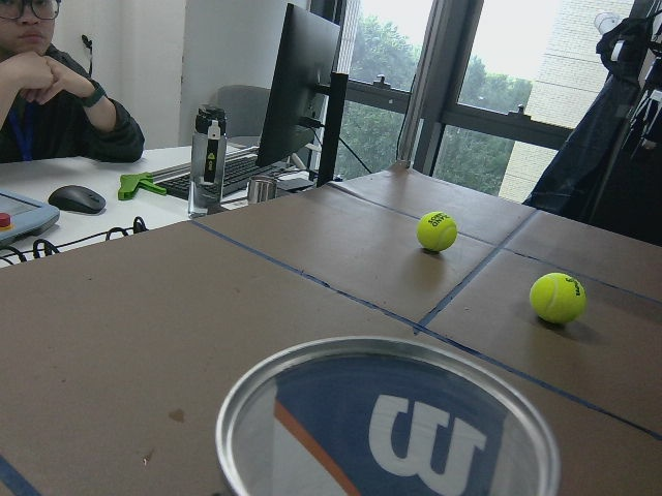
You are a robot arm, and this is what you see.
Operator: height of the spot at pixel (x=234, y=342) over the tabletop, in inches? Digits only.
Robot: 0.0
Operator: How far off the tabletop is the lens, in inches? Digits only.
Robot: 11.3
